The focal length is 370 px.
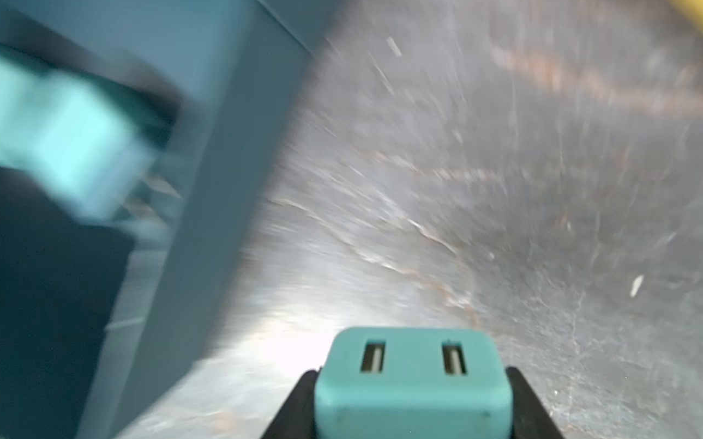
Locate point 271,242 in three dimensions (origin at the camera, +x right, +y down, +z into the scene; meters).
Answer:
(-0.035, 0.009, 0.180)

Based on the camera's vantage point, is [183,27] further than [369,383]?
Yes

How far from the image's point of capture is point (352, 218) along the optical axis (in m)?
0.170

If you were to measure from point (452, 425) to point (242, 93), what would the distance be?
0.107m

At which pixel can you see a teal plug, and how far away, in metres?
(409, 436), 0.077 metres

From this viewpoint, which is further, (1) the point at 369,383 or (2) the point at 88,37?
(2) the point at 88,37

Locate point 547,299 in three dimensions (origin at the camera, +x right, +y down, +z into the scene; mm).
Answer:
(87, 33, 153)

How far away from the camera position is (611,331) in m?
0.148

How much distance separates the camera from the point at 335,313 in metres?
0.176

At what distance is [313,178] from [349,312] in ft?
0.195

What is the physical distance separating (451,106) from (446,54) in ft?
0.072

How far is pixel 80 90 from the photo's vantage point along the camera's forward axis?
0.530ft

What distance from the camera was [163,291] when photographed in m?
0.137

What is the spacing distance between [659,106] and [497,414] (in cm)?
14.4

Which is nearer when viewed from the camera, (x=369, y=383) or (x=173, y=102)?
(x=369, y=383)

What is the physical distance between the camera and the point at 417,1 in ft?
0.505

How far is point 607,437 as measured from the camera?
153 mm

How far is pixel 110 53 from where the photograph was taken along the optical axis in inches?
7.37
